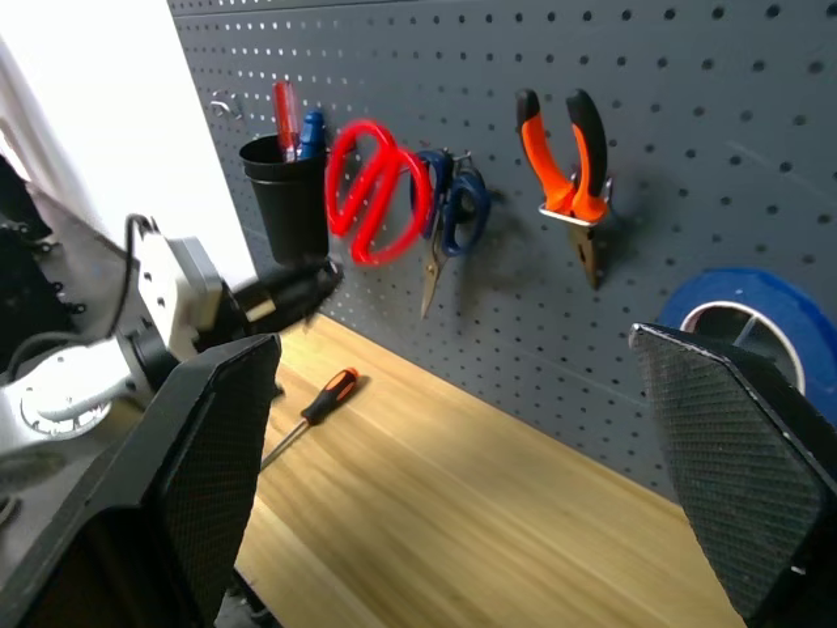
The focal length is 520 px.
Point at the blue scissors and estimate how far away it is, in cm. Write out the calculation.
Position in the image: (461, 199)
Edges: (423, 234), (483, 232)
Size in the image = √((483 − 423)² + (234 − 232)²) = 60 px
True size ≈ 5.1 cm
Distance = focal length × true size ÷ size in the image = 520 × 5.1 ÷ 60 = 44.2 cm
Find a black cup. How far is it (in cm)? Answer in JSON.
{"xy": [289, 189], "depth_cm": 47.7}
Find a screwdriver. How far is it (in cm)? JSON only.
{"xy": [338, 389], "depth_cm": 60.3}
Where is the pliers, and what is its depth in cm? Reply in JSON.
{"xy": [573, 199], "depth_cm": 32.0}
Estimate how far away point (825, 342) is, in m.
0.27
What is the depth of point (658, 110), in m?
0.31
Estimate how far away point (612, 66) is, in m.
0.31
